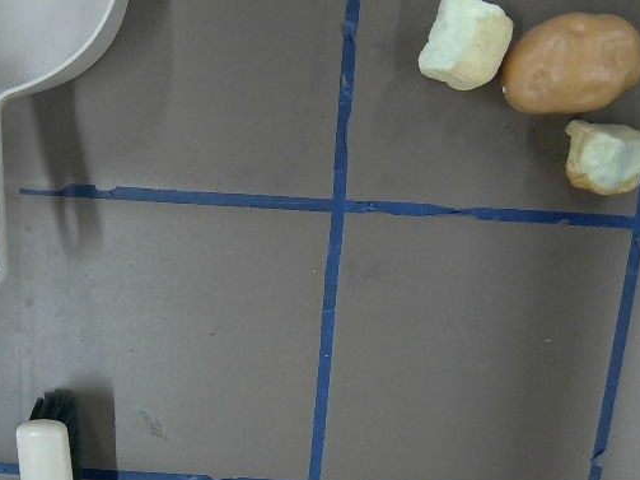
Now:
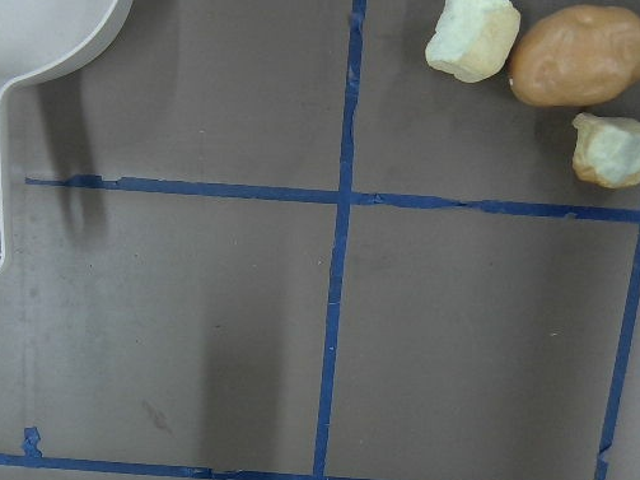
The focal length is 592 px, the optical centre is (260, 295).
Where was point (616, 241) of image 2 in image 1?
[609, 247]
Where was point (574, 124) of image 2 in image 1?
[567, 131]
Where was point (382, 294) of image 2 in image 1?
[377, 301]
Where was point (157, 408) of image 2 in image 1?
[153, 416]
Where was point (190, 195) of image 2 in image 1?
[184, 204]
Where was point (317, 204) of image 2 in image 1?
[311, 212]
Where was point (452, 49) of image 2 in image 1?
[445, 57]
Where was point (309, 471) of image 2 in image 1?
[305, 478]
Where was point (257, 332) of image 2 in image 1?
[253, 340]
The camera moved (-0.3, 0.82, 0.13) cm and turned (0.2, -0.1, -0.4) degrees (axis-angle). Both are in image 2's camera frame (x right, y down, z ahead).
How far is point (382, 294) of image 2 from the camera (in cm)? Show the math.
In image 1: (377, 301)
Lens distortion: small
Corrected for the turn = (377, 301) rotated by (-0.2, 0.1, 0.4) degrees = (378, 304)
Shift in y = 304 - 294 = 10 px
Pixels from centre = 304 - 295 = 9 px
Depth = (focal length × move down - pixels from centre × move ahead) / shift = (592 × 0.82 - 9 × 0.13) / 10 = (485.44 - 1.17) / 10 = 484.27 / 10 = 48.4 cm
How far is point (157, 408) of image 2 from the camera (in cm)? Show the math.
In image 1: (153, 416)
Lens distortion: small
Corrected for the turn = (153, 416) rotated by (-0.2, 0.1, 0.4) degrees = (153, 417)
Shift in y = 417 - 408 = 9 px, too small to triangulate
Depth by eye ≈ 49.5 cm
